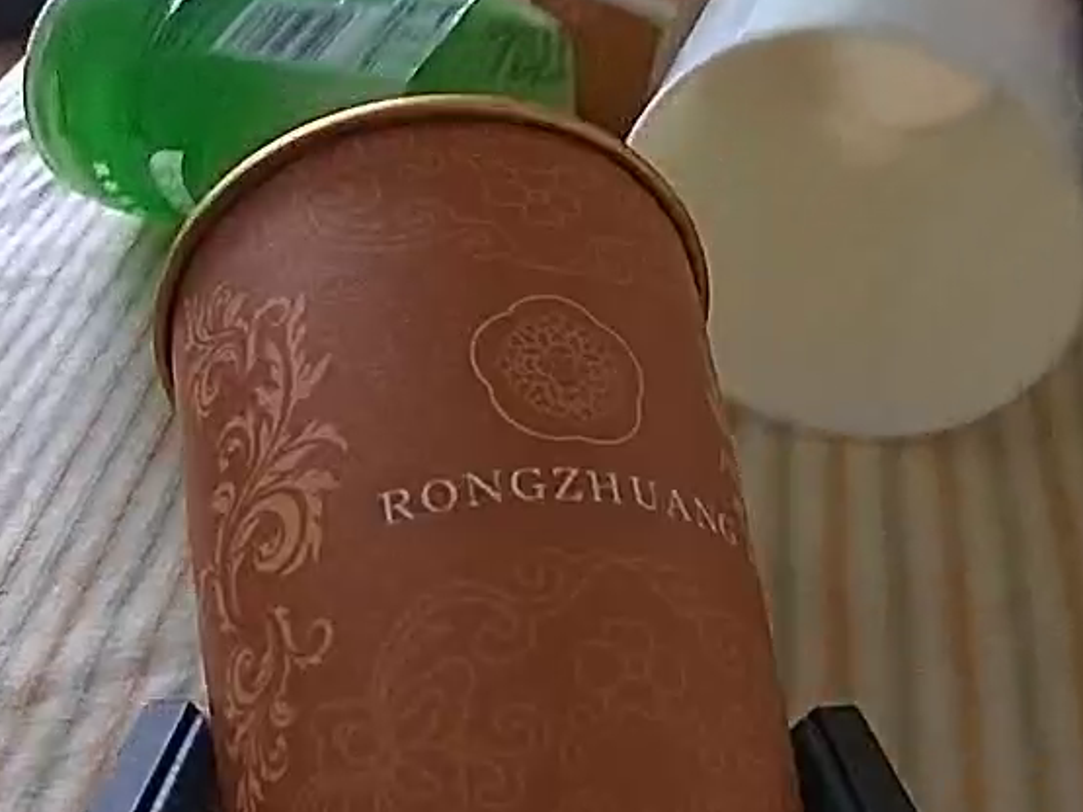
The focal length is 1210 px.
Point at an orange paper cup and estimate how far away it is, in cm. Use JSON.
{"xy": [486, 643], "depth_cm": 9.7}
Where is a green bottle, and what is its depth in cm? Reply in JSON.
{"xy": [172, 61], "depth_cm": 23.5}
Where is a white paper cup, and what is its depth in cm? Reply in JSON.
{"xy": [865, 114], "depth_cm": 15.8}
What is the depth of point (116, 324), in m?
0.26
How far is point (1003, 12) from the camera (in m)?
0.17
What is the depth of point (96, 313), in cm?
26.6
